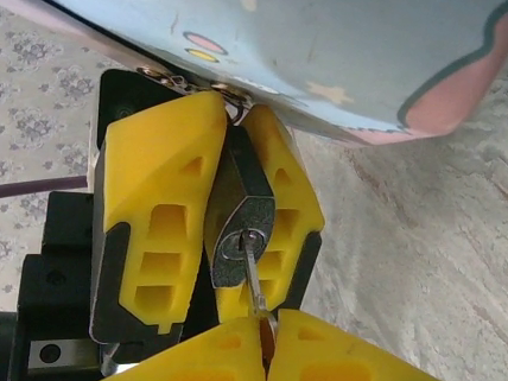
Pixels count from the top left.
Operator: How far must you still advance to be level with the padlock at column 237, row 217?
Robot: It's 0.9 inches.
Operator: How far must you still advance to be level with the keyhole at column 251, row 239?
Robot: It's 0.9 inches.
